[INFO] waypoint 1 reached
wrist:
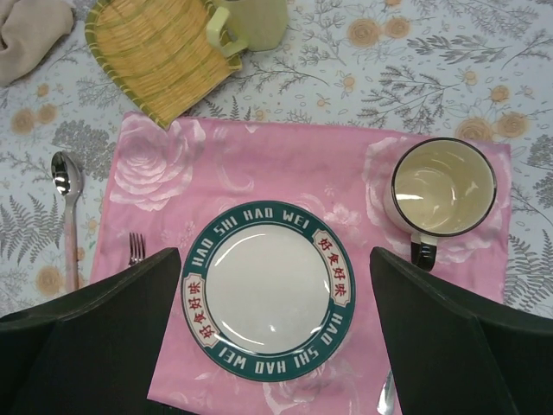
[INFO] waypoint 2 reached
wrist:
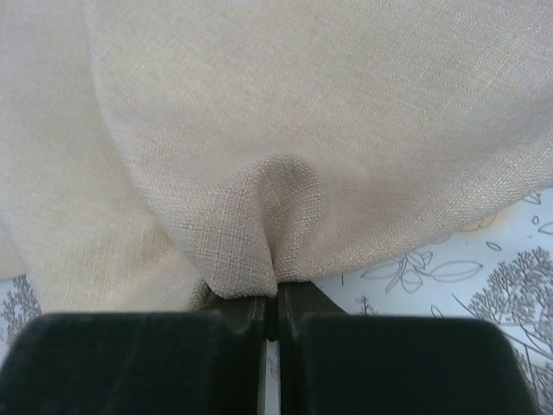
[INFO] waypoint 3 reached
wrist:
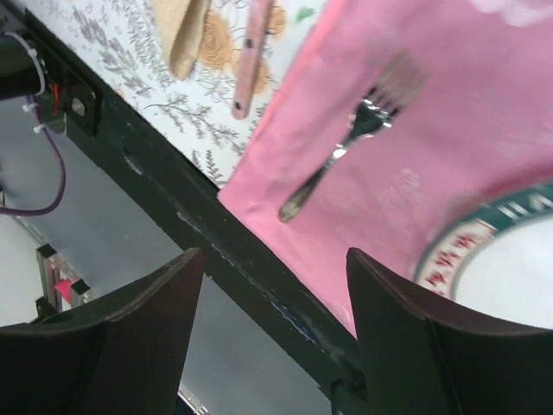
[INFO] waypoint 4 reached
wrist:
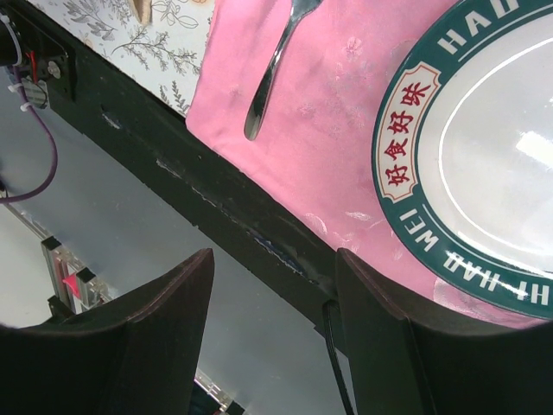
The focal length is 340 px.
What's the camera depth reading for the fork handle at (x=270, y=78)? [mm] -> 248
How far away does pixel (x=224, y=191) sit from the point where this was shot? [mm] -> 353
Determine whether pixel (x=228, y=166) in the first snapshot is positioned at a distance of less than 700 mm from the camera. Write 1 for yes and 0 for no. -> 1
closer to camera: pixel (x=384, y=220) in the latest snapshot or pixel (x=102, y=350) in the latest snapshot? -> pixel (x=102, y=350) in the latest snapshot
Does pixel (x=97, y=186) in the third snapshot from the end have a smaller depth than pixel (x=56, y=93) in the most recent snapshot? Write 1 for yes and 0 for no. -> 1
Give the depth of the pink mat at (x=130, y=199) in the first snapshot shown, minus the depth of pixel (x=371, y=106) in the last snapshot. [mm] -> 218
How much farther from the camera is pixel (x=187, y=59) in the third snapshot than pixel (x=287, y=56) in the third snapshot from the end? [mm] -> 107
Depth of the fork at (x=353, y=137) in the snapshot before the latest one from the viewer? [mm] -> 219
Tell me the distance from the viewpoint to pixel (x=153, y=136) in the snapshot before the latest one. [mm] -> 345
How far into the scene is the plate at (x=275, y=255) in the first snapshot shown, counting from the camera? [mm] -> 397
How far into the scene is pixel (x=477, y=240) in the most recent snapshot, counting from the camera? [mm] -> 224
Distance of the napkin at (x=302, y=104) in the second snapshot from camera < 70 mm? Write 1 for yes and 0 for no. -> 0
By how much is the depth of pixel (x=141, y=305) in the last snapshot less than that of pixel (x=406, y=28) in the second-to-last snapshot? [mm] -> 86
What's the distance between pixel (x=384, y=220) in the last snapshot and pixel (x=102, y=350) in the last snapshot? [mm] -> 234
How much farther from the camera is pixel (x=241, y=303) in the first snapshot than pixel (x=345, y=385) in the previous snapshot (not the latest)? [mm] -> 53
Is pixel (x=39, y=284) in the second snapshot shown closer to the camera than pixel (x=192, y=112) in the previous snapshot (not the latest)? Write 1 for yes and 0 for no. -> 1
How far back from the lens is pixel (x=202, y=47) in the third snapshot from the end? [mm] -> 168
